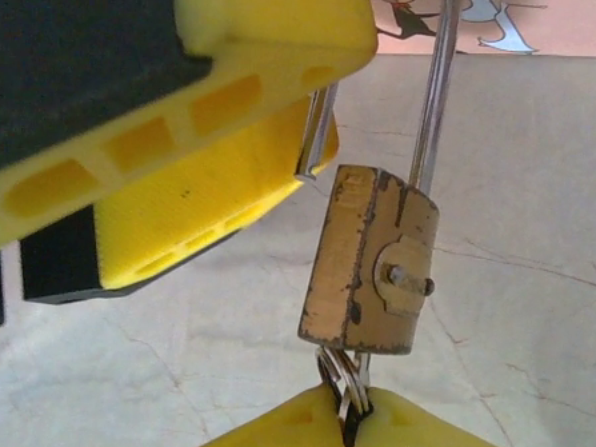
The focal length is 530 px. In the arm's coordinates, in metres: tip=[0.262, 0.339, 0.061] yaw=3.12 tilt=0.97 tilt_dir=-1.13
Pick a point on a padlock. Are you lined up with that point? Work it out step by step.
Padlock: pixel (370, 280)
Where the gripper would land, going straight down: (454, 421)
Offset right in the picture: about 0.016 m (as if seen from straight overhead; perspective puts the point's pixel left of the landing spot)
Offset up in the picture: about 0.019 m
Picture right, in the arm's axes = (cos(yaw), sin(yaw)) = (cos(3.12), sin(3.12)) = (-1.000, 0.022)
Picture up, in the arm's axes = (-sin(yaw), cos(yaw)) = (-0.022, -1.000)
Move = offset right * picture right + offset up * picture up = 0.016 * (-1.000, 0.022) + 0.019 * (-0.022, -1.000) = (-0.016, -0.019) m
Target = tip + move = (0.262, 0.339) + (-0.016, -0.019) = (0.246, 0.320) m
Length of the move = sqrt((-0.016)^2 + (-0.019)^2) = 0.025 m
Lined up (within 0.02 m)? 0.025 >= 0.02, so no
